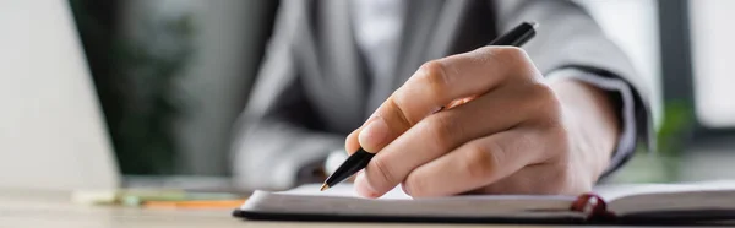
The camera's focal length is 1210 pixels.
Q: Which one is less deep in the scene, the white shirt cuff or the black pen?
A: black pen
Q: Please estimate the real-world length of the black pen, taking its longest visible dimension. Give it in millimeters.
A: 123
